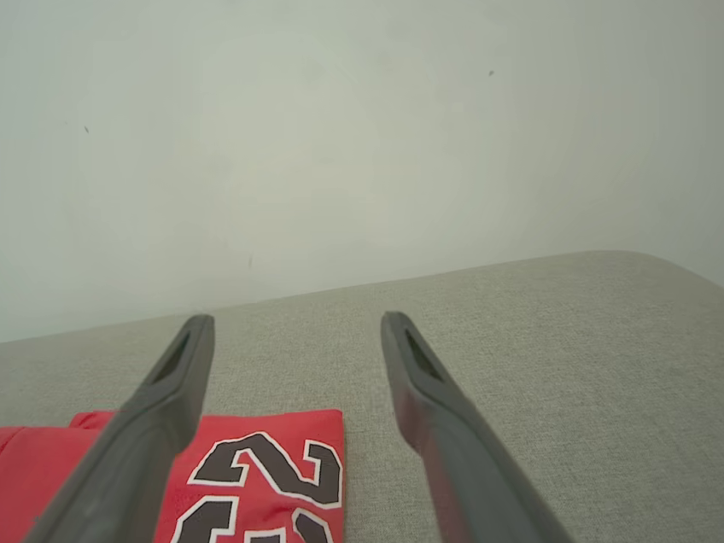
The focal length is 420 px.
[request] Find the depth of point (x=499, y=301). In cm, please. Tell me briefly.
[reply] 41.8 centimeters or so.
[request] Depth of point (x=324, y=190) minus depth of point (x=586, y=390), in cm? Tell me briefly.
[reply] Around 33.6 centimeters deeper.
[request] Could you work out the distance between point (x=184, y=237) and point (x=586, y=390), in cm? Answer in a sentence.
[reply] It's about 57.4 centimeters.
